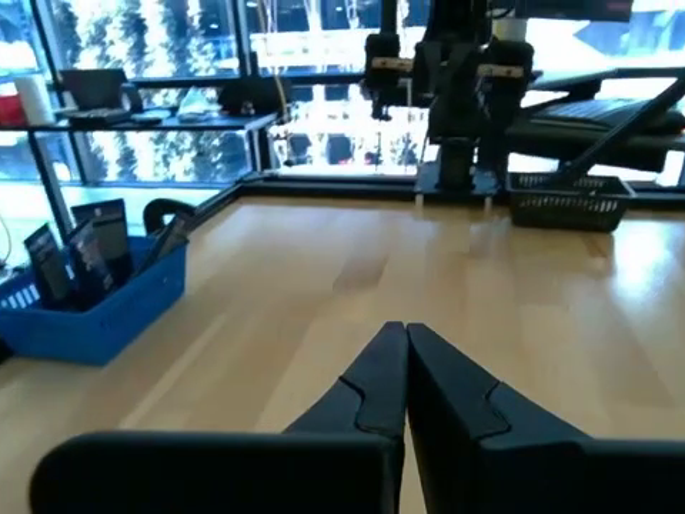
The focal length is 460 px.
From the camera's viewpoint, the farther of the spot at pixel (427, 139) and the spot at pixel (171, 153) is the spot at pixel (171, 153).
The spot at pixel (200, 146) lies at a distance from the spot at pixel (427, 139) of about 313.0 cm.
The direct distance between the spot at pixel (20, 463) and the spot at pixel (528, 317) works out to 39.9 cm.
